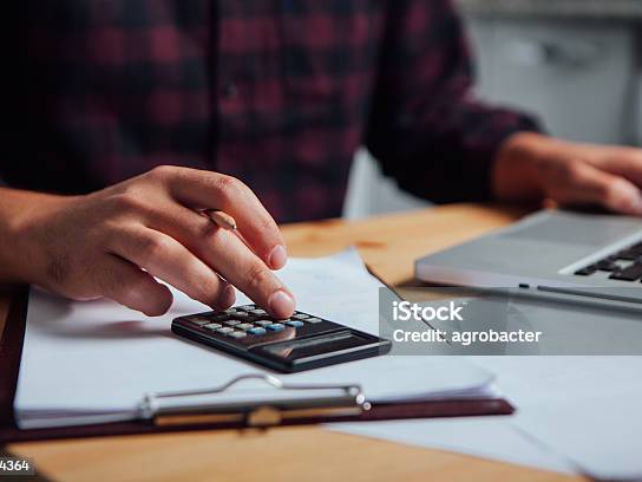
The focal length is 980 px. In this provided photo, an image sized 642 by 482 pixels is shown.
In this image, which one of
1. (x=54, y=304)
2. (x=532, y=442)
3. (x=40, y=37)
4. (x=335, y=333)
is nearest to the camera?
(x=532, y=442)

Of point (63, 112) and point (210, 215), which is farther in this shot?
point (63, 112)

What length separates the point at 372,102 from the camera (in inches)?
53.1

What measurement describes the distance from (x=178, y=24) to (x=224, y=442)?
2.42ft

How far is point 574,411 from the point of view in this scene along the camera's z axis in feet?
1.47

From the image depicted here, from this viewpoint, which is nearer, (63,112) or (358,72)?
(63,112)

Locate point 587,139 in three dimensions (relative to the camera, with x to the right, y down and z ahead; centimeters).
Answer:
(66, -25, 243)

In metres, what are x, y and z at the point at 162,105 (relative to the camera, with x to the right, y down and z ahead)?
(-0.17, -0.15, 1.06)

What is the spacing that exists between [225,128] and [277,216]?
15 cm

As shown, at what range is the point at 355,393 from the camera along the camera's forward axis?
44 centimetres

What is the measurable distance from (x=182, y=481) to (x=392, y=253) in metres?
0.45

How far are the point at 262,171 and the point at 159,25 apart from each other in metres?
0.22

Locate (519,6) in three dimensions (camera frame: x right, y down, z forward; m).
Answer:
(0.51, -0.60, 2.49)

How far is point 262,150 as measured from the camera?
1.15 m

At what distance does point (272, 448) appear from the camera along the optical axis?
41 centimetres

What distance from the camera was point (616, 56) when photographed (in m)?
2.37

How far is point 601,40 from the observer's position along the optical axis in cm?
238

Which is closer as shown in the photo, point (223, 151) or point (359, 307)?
point (359, 307)

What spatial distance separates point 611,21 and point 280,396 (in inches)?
84.4

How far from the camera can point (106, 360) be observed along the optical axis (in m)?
0.50

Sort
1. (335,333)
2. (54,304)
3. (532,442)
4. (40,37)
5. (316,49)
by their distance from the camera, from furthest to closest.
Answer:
(316,49)
(40,37)
(54,304)
(335,333)
(532,442)

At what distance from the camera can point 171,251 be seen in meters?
0.57

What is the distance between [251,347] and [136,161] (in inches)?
24.1
